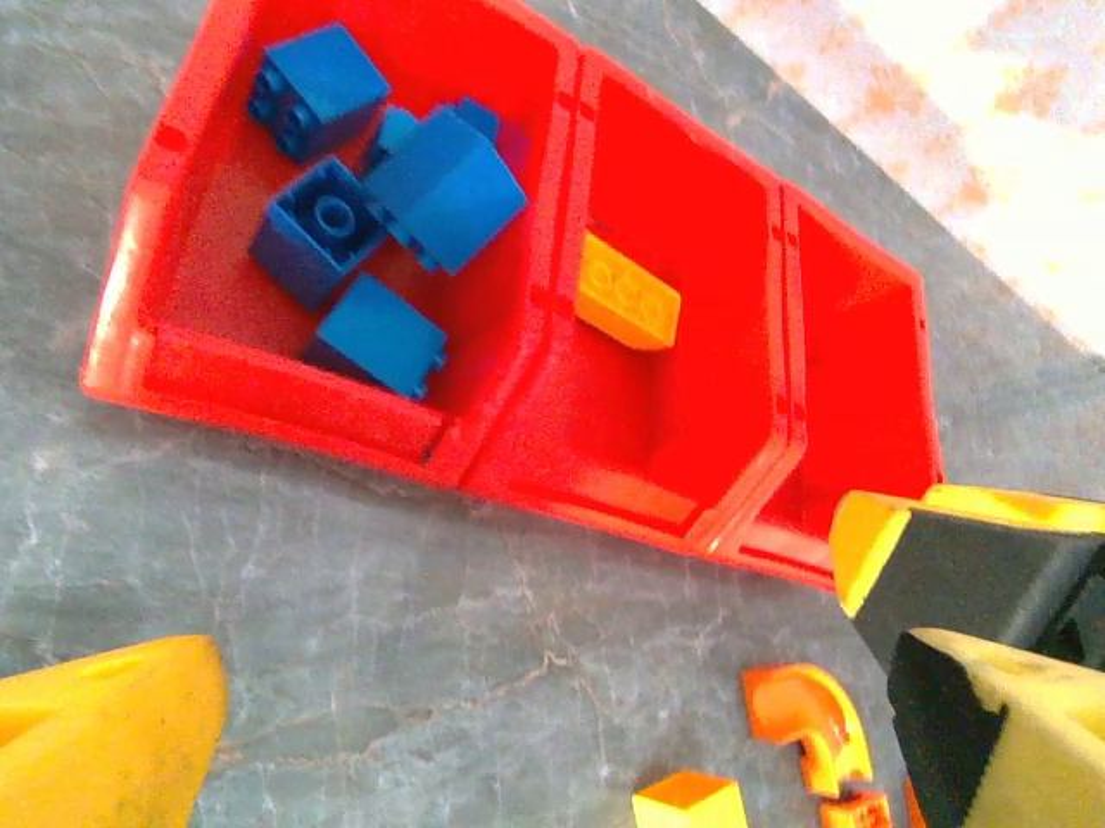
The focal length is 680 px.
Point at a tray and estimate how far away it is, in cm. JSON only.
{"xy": [278, 406], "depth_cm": 21.2}
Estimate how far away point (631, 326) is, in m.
0.329
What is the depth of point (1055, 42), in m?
0.494
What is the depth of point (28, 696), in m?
0.073
